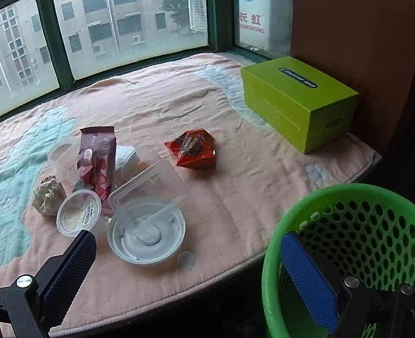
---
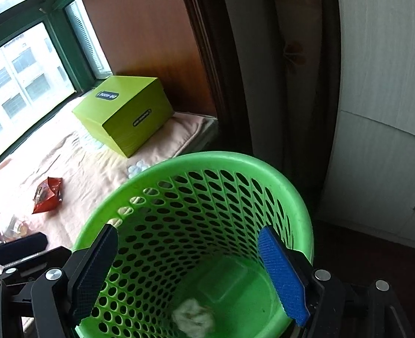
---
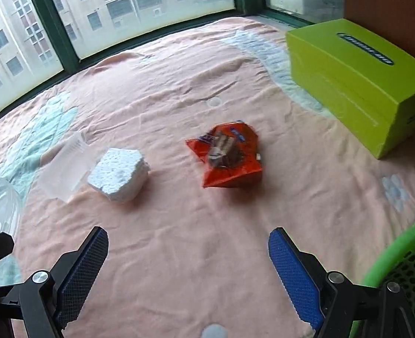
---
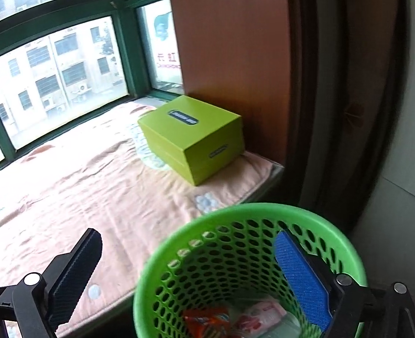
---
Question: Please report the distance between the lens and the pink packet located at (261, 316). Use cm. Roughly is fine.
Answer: around 34 cm

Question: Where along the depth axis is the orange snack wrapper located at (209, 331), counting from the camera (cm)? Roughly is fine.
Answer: around 28 cm

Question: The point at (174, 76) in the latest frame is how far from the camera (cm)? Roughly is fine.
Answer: around 91 cm

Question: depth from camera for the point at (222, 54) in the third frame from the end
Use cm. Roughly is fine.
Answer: around 37 cm

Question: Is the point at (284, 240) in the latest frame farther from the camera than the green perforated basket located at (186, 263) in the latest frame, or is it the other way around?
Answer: the green perforated basket located at (186, 263) in the latest frame

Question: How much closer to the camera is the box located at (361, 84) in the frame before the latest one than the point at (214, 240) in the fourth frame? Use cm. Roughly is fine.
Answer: 14 cm

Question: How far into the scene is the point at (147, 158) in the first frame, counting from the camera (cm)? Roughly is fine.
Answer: around 38 cm

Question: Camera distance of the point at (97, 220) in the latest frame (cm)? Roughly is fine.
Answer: around 38 cm

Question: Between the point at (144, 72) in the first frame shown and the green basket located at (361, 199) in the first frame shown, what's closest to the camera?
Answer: the green basket located at (361, 199) in the first frame shown

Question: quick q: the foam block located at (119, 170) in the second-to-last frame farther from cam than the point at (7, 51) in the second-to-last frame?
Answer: no

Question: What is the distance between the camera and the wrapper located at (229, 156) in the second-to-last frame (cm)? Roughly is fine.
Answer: around 22 cm

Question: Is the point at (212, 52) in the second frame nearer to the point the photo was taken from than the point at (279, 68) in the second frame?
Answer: yes

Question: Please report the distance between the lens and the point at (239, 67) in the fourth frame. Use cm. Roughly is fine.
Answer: around 40 cm

